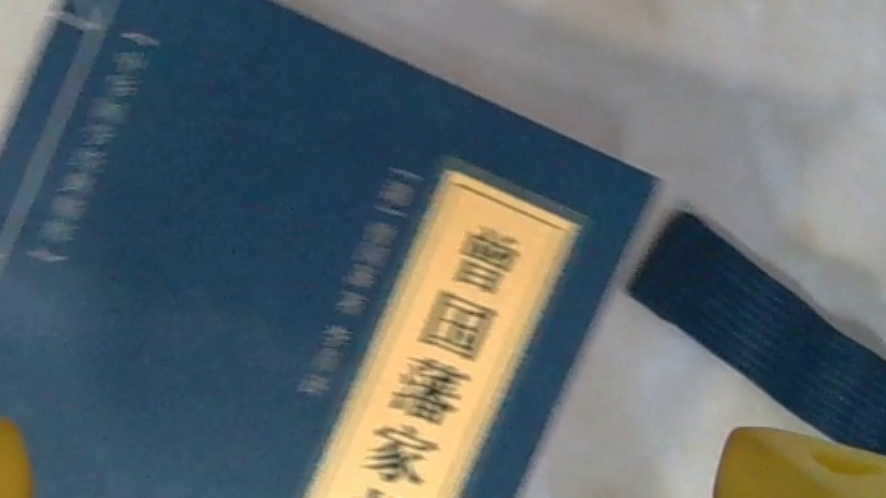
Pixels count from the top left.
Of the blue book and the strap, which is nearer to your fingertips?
the blue book

